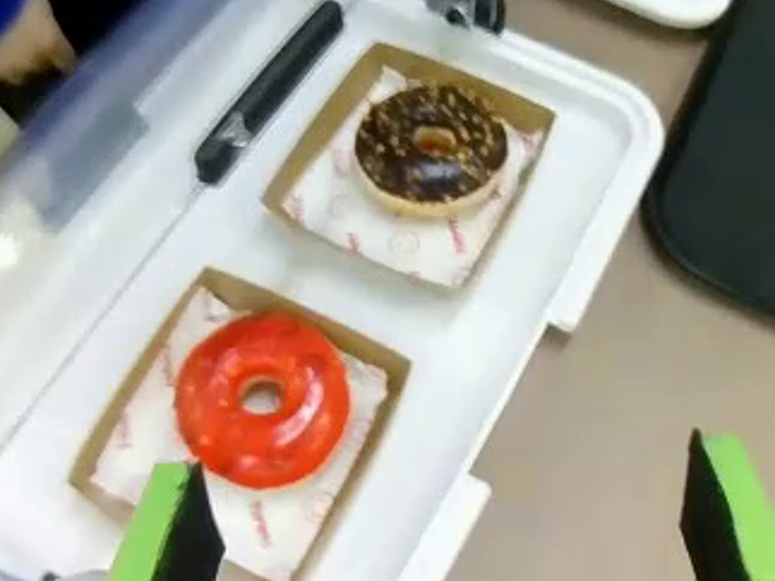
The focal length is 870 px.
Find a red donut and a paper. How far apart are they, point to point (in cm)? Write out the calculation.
Red donut: at (281, 361), depth ≈ 43.9 cm
Paper: at (267, 529), depth ≈ 42.7 cm
Offset across the image ≈ 8.8 cm
Depth offset = 43.9 − 42.7 = 1.2 cm
Straight-line distance = √(offset across the image² + depth offset²) = √(8.8² + 1.2²) = 8.9 cm
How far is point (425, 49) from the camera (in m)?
0.585
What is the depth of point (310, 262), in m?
0.512
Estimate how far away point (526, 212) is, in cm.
52.6
